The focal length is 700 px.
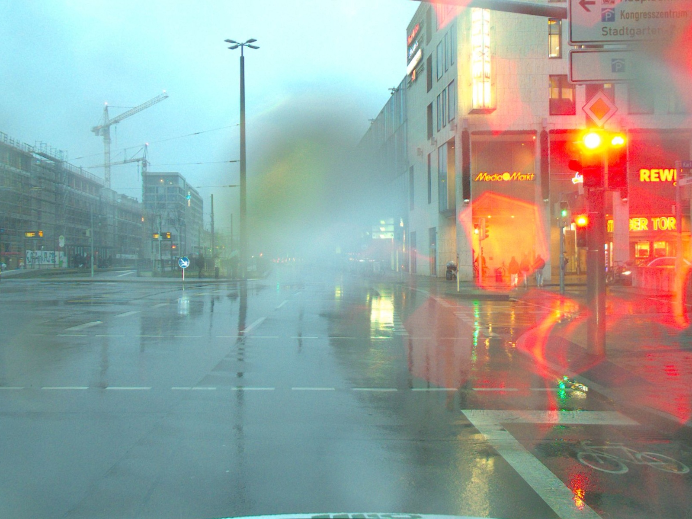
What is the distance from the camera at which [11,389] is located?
7738mm

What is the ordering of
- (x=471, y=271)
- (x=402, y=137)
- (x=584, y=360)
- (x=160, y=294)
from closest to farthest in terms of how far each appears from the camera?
(x=584, y=360)
(x=160, y=294)
(x=471, y=271)
(x=402, y=137)

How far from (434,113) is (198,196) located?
21.3 meters

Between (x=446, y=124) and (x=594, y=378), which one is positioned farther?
(x=446, y=124)

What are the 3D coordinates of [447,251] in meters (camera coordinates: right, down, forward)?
(7.44, -0.58, 51.27)

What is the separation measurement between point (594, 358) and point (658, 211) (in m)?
43.5

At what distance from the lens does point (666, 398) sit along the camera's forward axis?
7553 millimetres

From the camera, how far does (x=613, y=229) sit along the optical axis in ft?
151

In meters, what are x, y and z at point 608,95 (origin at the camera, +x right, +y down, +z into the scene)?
(4.00, -2.39, 10.74)

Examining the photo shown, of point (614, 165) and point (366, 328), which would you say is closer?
point (614, 165)

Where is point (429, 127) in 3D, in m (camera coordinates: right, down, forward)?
(6.48, -9.80, 54.69)

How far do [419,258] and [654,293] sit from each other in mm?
34791

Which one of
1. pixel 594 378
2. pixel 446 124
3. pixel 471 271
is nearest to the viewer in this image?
pixel 594 378

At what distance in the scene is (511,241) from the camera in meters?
51.7

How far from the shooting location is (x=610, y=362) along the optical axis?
33.9 feet

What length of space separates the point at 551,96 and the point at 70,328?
9.70 metres

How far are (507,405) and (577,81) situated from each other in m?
5.52

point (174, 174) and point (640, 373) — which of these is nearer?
point (640, 373)

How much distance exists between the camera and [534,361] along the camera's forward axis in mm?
10891

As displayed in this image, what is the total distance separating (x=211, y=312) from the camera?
129 feet

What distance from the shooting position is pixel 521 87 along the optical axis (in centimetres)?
1094

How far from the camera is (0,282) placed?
40609 mm

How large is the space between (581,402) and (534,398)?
50 cm
